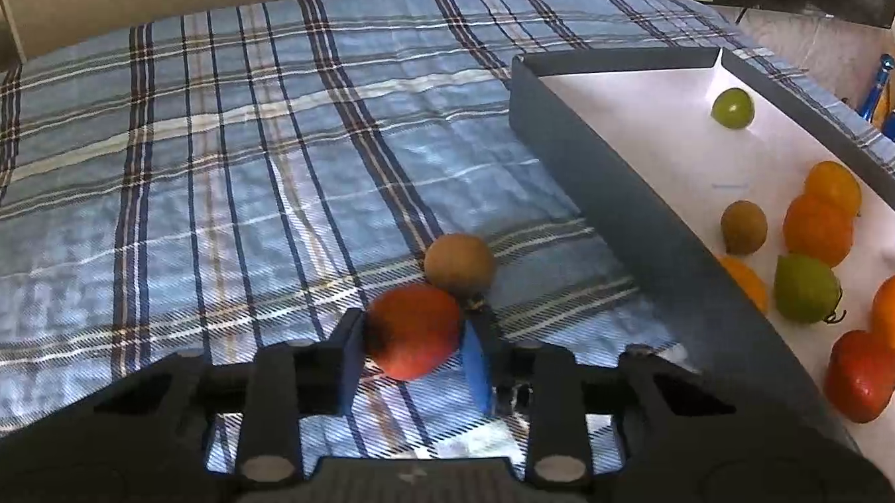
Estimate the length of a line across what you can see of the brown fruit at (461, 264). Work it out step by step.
True size ≈ 2.6 cm
Opposite edges: (430, 246), (492, 282)
Apparent size = √((492 − 430)² + (282 − 246)²) = 72 px
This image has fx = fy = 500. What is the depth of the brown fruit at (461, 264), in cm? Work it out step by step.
Distance = focal length × true size / apparent size = 500 × 2.6 / 72 = 18.1 cm
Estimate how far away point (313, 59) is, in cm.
31.7
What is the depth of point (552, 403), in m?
0.077
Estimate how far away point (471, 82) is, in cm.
30.5
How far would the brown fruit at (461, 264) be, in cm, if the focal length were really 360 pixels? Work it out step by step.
Distance = focal length × true size / apparent size = 360 × 2.6 / 72 = 13.0 cm
